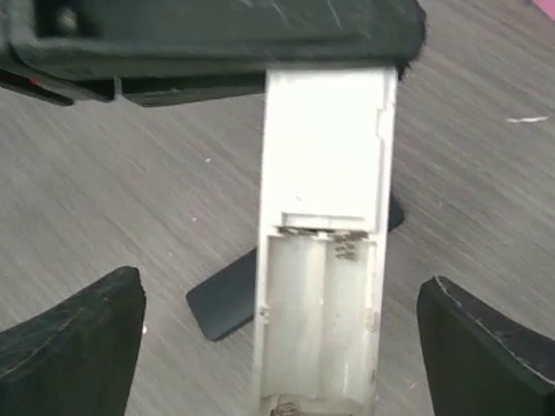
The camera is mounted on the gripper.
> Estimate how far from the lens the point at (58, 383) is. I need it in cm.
9.6 cm
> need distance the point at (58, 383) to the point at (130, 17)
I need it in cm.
7.5 cm
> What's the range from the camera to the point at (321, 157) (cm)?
13.6 cm
